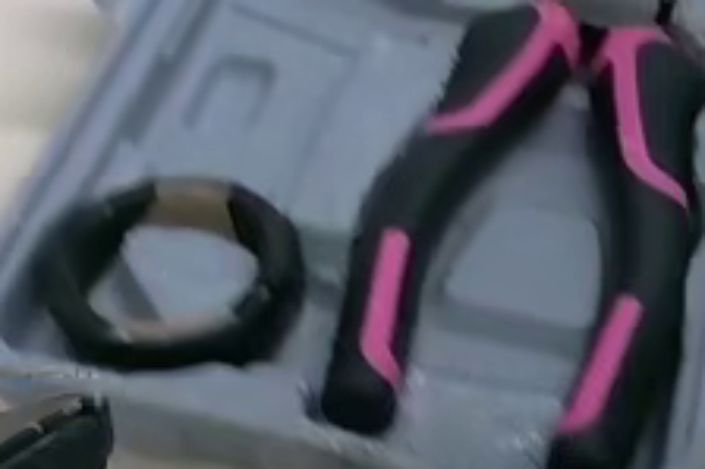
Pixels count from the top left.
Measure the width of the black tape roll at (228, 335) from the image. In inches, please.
Around 1.7 in across.
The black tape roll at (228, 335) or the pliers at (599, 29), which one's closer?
Should be the black tape roll.
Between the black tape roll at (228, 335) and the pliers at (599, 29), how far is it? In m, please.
They're about 0.104 m apart.
